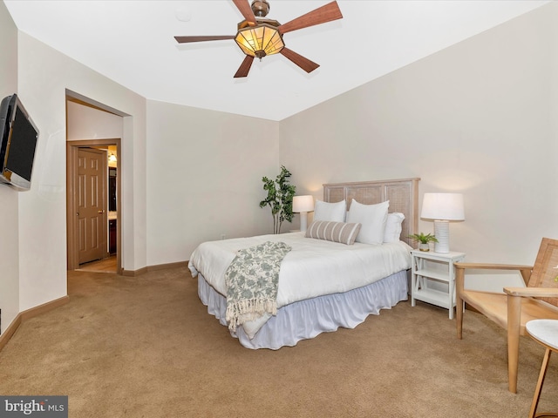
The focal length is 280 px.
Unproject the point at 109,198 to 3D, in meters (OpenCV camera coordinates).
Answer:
(-3.76, -0.22, 6.19)

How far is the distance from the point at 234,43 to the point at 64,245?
3181mm

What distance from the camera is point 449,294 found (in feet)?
9.63

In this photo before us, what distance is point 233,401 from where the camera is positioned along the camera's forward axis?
5.64ft

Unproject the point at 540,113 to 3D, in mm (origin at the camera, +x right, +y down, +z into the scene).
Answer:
(2467, -899, 2633)

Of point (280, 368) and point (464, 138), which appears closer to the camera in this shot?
point (280, 368)

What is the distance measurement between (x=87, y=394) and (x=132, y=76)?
385 centimetres

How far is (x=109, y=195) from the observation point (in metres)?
6.16

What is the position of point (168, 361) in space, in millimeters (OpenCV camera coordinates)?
(-846, 1174, 2145)

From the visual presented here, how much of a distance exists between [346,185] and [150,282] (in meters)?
3.38

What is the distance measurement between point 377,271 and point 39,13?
13.7ft

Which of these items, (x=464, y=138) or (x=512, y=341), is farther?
(x=464, y=138)

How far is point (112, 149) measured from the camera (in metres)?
6.19

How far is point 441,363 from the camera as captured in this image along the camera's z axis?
2.12 metres

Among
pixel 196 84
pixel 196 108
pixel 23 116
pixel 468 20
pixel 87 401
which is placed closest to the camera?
pixel 87 401

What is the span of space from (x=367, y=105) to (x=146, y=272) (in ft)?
14.6

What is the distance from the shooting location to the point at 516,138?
279cm

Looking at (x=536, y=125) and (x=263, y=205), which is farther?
(x=263, y=205)

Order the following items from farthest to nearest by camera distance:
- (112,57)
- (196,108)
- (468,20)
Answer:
1. (196,108)
2. (112,57)
3. (468,20)

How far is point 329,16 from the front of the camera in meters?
2.00

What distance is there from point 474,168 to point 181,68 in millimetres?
3849

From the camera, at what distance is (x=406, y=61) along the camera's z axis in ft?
11.9

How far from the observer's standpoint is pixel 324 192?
194 inches
